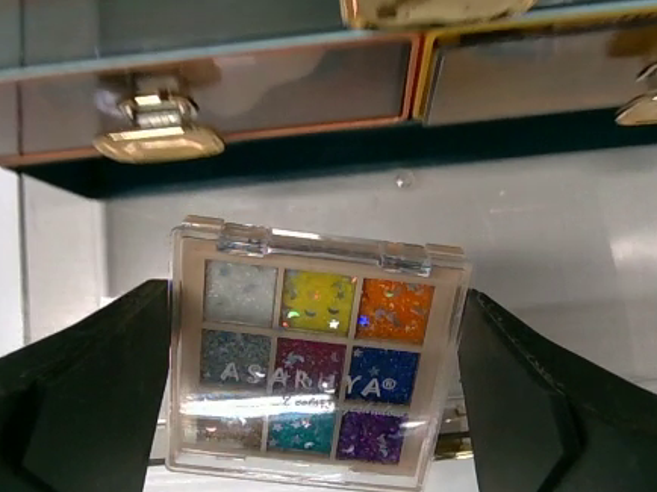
1. Teleop here, how wide is the brown eyeshadow palette located at (x=317, y=339) so I can set the jaws? [centimeters] Digits only.
6.7
2. please estimate depth for the brown eyeshadow palette located at (x=317, y=339)
[centimeters] Digits only.
14.3
